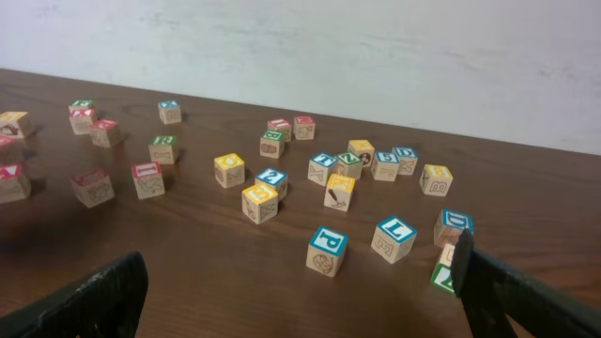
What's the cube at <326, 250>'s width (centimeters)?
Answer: 3
